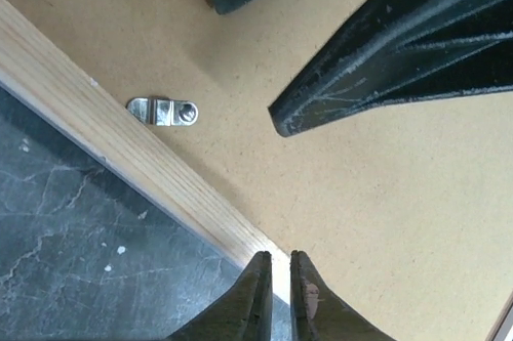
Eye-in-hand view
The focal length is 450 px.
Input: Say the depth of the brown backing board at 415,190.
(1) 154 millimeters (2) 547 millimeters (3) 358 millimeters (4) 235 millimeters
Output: 4
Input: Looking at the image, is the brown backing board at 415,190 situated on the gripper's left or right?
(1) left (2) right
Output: 2
